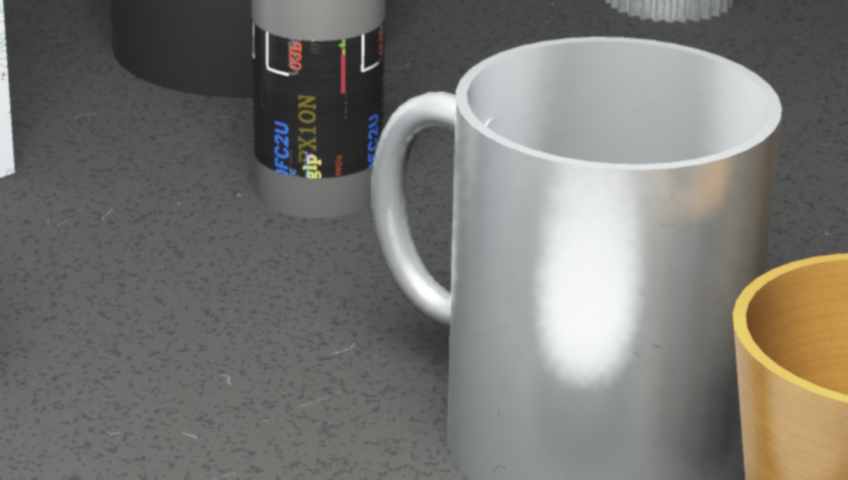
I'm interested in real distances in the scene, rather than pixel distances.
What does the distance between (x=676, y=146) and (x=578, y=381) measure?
0.089 meters

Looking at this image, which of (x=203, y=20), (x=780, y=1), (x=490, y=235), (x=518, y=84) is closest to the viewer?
(x=490, y=235)

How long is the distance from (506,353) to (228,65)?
0.287 metres

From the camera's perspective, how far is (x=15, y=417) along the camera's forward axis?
687mm

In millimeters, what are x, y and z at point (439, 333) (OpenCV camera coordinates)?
(5, 29, 735)

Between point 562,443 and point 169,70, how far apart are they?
1.032ft

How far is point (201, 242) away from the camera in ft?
2.580

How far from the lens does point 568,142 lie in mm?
682

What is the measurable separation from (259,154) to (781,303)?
0.257 metres

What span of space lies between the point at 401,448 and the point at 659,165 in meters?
0.129

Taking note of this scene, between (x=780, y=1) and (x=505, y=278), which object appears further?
(x=780, y=1)

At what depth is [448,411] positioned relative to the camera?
673 mm

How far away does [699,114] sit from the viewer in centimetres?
66.8

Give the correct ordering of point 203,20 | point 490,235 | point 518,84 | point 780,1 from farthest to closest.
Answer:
1. point 780,1
2. point 203,20
3. point 518,84
4. point 490,235

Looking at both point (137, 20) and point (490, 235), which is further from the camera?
point (137, 20)

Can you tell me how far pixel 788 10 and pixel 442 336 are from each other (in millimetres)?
311

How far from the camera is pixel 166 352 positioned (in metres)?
0.722

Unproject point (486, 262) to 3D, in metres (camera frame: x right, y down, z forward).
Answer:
(0.016, 0.006, 0.626)

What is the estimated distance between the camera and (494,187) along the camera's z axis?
0.614 metres

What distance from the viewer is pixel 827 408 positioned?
0.546 meters

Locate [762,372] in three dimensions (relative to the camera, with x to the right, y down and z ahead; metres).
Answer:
(0.080, 0.031, 0.559)

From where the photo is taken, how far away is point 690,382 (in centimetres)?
62.8

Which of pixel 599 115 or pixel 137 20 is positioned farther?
pixel 137 20
